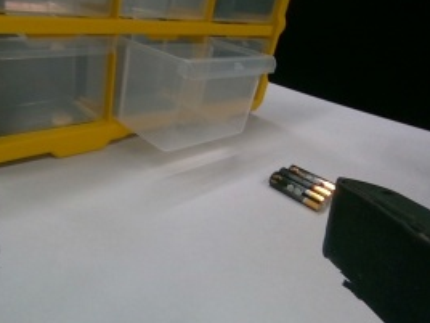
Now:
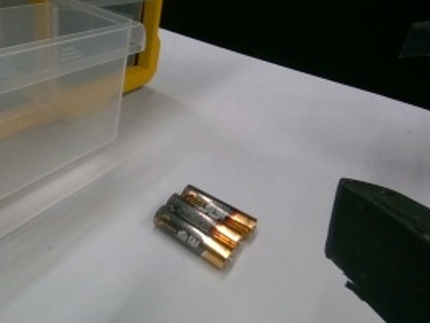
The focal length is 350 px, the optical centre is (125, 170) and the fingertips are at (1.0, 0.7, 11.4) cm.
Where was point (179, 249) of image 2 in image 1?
[285, 197]
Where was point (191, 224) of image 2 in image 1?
[296, 183]
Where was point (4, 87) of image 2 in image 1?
[211, 75]
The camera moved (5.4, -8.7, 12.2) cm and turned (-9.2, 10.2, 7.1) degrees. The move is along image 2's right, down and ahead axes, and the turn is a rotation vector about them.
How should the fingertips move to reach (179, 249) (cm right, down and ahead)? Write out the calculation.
Match in image 1: (285, 197)
Lens distortion: small
Without the rotation = (285, 197) rotated by (9.2, -10.2, -7.1) degrees = (214, 126)
Parallax in y = 126 − 249 = -123 px
Pixels from centre = 126 − 170 = -44 px
Depth = (focal length × move down − pixels from centre × move ahead) / parallax = (350 × (-8.7) − (-44) × 12.2) / (-123) = (-3045 − (-536.8)) / (-123) = -2508.2 / (-123) = 20.4 cm
Right of the camera = (x − centre x) × depth / focal length = (179 − 125) × 20.4 / 350 = 3.1 cm
Down from the camera = (y − centre y) × depth / focal length = (249 − 170) × 20.4 / 350 = 4.6 cm
Offset = (right, down, depth) − fingertips = (3.1, 4.6, 20.4) − (1.0, 0.7, 11.4) = (2.1, 3.9, 9.0) cm
Would the fingertips close on that exact spot? no
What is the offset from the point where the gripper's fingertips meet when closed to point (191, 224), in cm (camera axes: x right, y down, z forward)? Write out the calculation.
Match in image 1: (296, 183)
Lens distortion: small
Without the rotation = (296, 183) rotated by (9.2, -10.2, -7.1) degrees = (223, 111)
Parallax in y = 111 − 224 = -113 px
Pixels from centre = 111 − 170 = -59 px
Depth = (focal length × move down − pixels from centre × move ahead) / parallax = (350 × (-8.7) − (-59) × 12.2) / (-113) = (-3045 − (-719.8)) / (-113) = -2325.2 / (-113) = 20.6 cm
Right of the camera = (x − centre x) × depth / focal length = (191 − 125) × 20.6 / 350 = 3.9 cm
Down from the camera = (y − centre y) × depth / focal length = (224 − 170) × 20.6 / 350 = 3.2 cm
Offset = (right, down, depth) − fingertips = (3.9, 3.2, 20.6) − (1.0, 0.7, 11.4) = (2.9, 2.5, 9.2) cm
Would the fingertips close on that exact spot? no
